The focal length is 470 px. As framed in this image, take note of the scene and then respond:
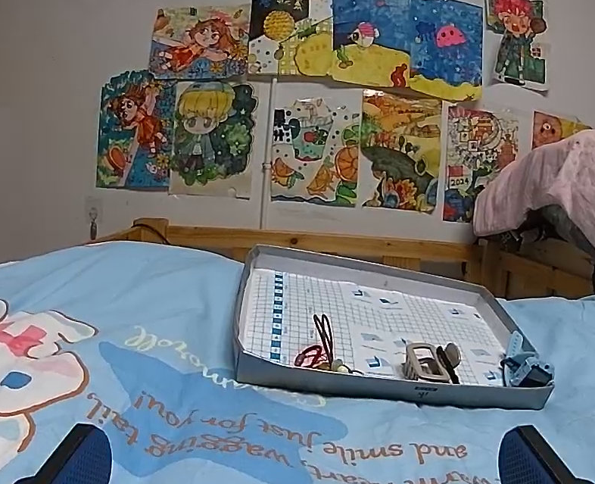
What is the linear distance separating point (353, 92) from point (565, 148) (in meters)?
0.692

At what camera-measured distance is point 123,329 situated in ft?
1.359

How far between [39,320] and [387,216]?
3.903ft

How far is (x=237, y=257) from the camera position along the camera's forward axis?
1.404m

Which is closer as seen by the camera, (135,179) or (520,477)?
(520,477)

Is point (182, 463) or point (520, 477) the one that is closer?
point (520, 477)

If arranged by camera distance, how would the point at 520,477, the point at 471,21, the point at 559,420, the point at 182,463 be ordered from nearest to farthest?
the point at 520,477
the point at 182,463
the point at 559,420
the point at 471,21

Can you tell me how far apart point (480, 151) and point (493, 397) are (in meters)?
1.169

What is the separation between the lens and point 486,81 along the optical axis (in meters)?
1.403

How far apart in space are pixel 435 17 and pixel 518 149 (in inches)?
20.44

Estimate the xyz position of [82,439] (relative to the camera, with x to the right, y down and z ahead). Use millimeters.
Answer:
(-48, 42, 87)

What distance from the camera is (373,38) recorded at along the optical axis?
4.522 feet

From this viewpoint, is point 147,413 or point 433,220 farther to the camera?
point 433,220

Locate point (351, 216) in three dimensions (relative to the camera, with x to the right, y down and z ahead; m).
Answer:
(0.168, -0.081, 1.447)

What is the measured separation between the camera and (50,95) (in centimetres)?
137.3

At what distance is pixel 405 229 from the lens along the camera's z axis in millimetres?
1457

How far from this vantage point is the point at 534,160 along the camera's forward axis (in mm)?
1046

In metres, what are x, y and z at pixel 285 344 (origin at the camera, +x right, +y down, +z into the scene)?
(-0.013, 0.109, 0.492)

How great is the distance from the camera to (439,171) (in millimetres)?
1437

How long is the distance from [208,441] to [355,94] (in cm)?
128.0

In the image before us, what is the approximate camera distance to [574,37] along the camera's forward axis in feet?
4.541

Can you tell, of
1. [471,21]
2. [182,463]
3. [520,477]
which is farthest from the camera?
[471,21]

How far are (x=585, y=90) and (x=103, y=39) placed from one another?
5.523 ft
